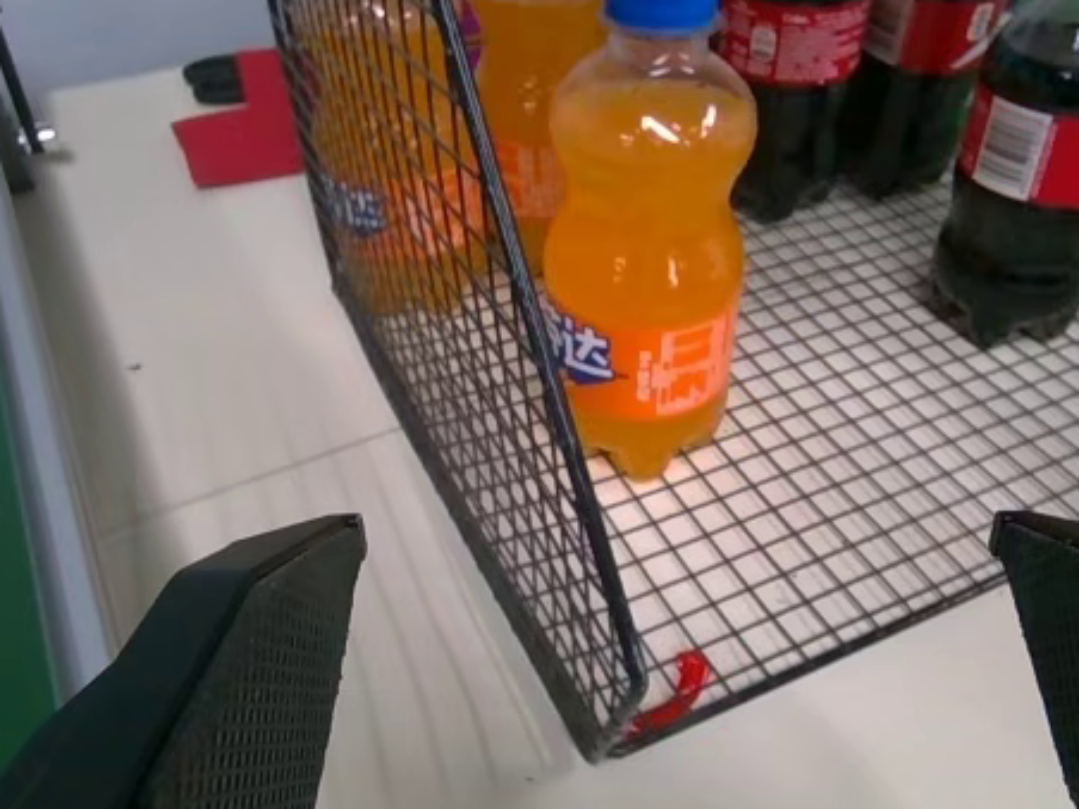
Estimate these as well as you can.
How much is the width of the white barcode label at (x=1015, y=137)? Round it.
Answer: 2 centimeters
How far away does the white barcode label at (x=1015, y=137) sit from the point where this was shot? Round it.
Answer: 31 centimeters
